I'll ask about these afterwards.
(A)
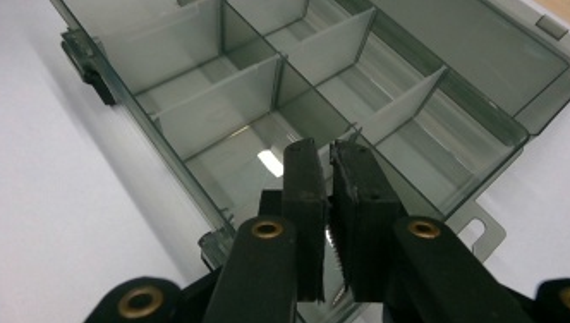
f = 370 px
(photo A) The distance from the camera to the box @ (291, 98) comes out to 18 cm.
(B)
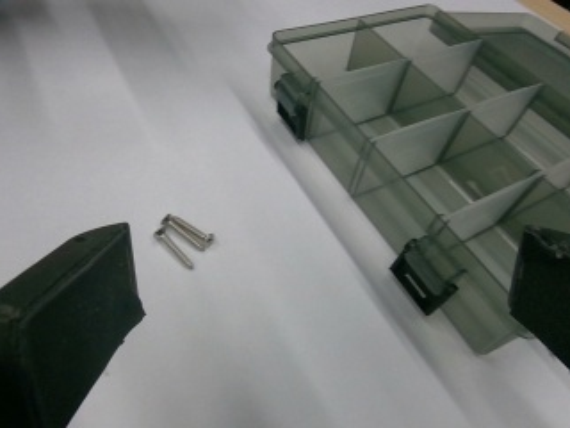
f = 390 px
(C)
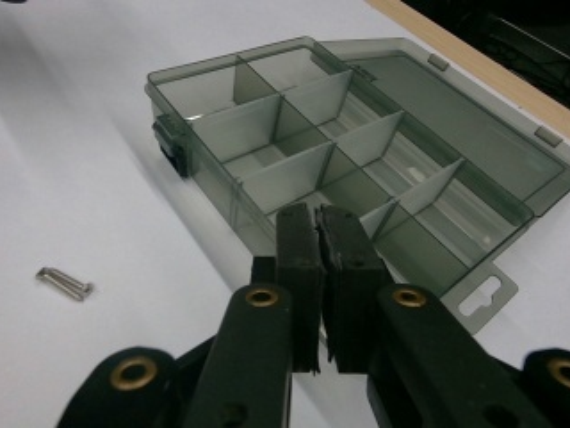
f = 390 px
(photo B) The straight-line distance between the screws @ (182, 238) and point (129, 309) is 10 cm.
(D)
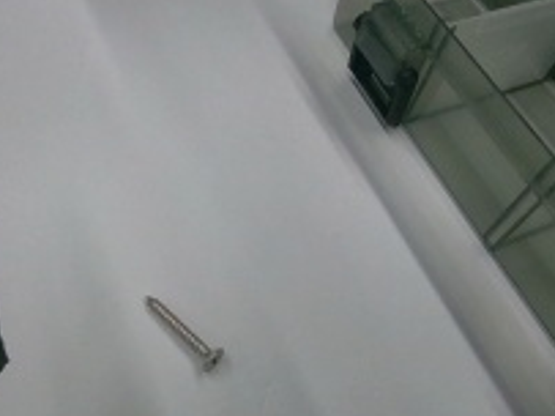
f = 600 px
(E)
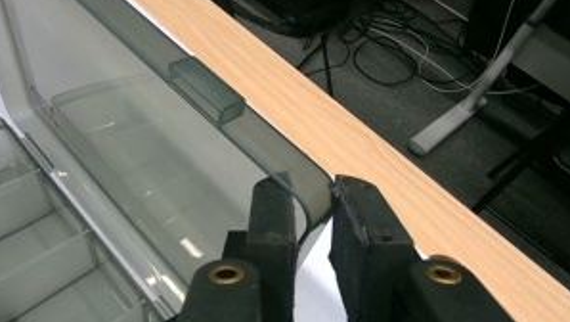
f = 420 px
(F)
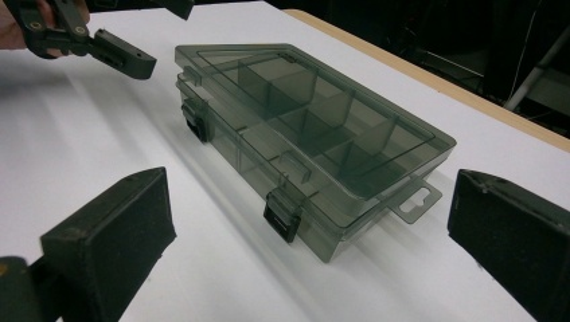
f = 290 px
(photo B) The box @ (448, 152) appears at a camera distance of 22 cm.
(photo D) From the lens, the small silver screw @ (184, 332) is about 15 cm away.
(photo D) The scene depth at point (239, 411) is 14 cm.
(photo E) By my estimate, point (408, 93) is 160 cm from the camera.
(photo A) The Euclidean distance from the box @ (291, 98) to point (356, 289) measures 12 cm.
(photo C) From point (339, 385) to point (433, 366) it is 13 cm.
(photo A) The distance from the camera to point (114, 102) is 19 cm.
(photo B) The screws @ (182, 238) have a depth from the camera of 18 cm.
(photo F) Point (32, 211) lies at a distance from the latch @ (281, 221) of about 16 cm.
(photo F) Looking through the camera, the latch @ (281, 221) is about 18 cm away.
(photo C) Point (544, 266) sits 24 cm from the camera.
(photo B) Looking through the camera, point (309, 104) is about 21 cm away.
